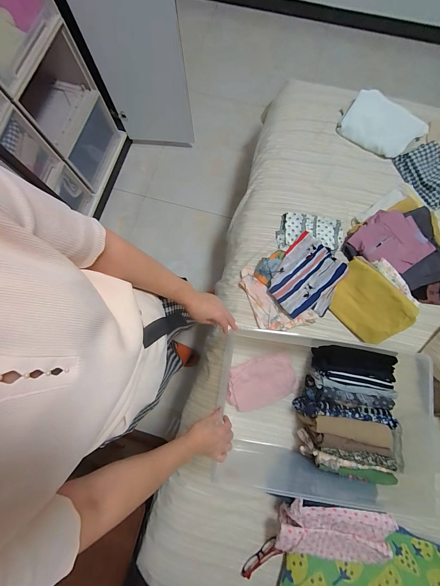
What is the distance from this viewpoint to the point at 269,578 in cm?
72.6

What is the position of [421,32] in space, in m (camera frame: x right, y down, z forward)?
(1.061, -1.376, 1.339)

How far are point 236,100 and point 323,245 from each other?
3.723ft

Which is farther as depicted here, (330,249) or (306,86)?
(306,86)

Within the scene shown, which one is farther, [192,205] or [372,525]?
[192,205]

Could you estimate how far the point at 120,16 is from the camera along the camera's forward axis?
1.268 metres

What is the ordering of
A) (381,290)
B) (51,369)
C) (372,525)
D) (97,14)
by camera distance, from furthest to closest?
(97,14) > (381,290) > (372,525) > (51,369)

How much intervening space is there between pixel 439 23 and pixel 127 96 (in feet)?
6.266

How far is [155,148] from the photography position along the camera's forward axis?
1.462m

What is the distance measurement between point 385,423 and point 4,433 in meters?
0.838

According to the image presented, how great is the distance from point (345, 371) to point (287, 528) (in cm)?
43.0

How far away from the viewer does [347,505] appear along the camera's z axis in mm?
648

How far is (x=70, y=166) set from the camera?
1.144 m

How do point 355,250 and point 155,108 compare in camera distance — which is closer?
point 355,250

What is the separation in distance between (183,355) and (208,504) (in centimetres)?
60.0

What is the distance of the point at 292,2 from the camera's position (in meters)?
1.408

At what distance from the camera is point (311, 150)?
3.177 ft

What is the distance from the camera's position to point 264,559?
74.5cm

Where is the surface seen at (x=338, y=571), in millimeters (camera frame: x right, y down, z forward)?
(302, 711, 679)

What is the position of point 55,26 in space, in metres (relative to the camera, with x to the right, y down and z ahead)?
(-0.552, -0.899, 0.833)

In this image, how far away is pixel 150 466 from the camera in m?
0.442

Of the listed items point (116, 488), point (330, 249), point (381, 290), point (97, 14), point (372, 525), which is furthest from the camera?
point (97, 14)

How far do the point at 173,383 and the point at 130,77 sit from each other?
1963 millimetres
